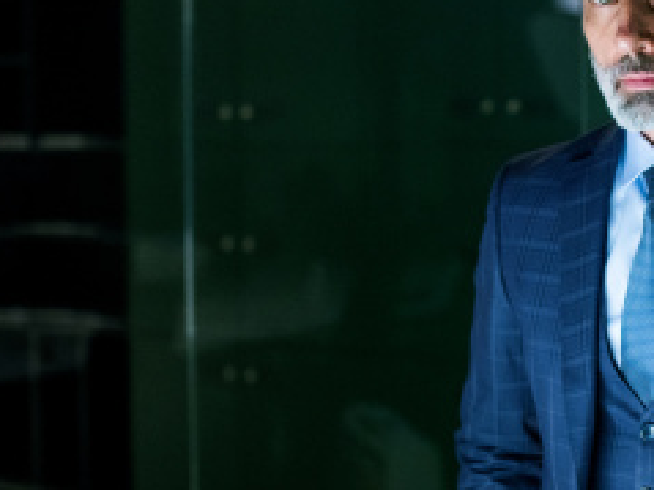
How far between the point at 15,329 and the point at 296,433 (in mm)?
995

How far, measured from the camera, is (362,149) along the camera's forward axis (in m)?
3.37

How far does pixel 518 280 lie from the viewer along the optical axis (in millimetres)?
1678

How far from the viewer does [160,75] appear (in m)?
3.78

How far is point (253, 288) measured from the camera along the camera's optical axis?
3.61m

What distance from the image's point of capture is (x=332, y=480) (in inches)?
140

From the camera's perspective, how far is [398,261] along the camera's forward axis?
3348mm

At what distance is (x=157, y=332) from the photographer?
3864 millimetres

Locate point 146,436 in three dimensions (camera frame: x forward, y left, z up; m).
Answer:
(3.93, 0.51, -0.54)

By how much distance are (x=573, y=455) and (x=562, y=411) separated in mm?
54

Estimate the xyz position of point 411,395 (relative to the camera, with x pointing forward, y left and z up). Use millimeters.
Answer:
(3365, -213, -374)

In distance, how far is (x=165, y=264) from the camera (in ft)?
12.5

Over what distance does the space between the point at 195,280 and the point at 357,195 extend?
0.57 meters

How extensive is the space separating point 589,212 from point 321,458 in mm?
2061

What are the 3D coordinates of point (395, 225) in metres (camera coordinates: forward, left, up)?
(3.34, -0.17, 0.05)

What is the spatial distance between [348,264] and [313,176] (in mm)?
245

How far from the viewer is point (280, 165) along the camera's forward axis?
3533mm

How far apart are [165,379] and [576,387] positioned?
7.98 ft
